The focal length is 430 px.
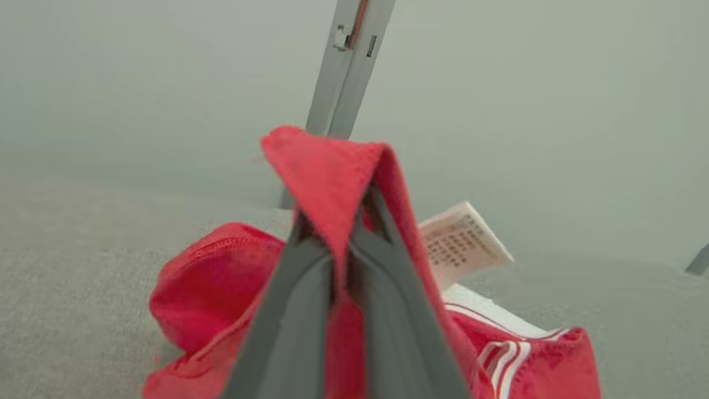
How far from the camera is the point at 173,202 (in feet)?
1.25

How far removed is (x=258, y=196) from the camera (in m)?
0.74

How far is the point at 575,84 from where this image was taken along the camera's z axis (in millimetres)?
730

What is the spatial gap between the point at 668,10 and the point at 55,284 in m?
0.89

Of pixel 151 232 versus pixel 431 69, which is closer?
pixel 151 232

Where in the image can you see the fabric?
(336,181)

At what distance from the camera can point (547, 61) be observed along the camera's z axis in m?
0.69

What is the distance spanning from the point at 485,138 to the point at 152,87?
0.55m

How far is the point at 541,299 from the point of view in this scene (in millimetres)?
420

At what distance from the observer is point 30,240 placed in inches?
11.64

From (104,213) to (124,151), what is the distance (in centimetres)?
35.7

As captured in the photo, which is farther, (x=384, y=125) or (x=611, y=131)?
(x=611, y=131)

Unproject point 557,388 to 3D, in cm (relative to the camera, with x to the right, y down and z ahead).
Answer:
(11.5, 10.7, 26.0)

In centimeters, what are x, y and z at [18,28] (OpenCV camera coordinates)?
(-44.8, -22.7, 51.6)

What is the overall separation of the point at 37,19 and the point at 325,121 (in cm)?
42.5

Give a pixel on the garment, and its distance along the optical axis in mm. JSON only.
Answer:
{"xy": [547, 383], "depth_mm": 259}

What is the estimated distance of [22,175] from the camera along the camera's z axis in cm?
35.5

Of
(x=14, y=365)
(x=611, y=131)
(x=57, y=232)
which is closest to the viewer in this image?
(x=14, y=365)

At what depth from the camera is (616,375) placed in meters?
0.36
